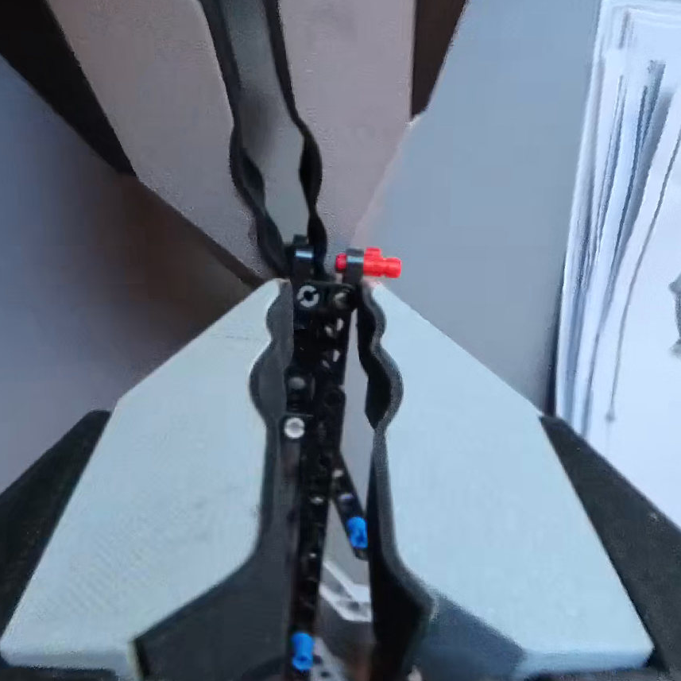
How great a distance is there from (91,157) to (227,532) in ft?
0.508

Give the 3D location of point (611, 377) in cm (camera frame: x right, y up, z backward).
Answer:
(8.4, -1.2, -20.1)

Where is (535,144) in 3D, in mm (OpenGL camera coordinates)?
(59, 60, -199)

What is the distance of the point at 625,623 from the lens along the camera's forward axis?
6.7 centimetres

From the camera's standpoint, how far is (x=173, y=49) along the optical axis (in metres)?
0.117

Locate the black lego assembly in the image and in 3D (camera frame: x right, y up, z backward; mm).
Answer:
[310, 456], at (-8, -29, -159)

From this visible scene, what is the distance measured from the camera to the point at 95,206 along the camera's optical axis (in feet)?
0.645

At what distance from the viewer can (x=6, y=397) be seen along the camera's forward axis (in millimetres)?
207

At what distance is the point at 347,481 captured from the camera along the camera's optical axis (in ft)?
0.563

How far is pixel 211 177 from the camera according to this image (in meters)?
0.137

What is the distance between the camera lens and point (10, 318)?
20.2cm

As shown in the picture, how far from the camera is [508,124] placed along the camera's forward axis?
0.647 feet
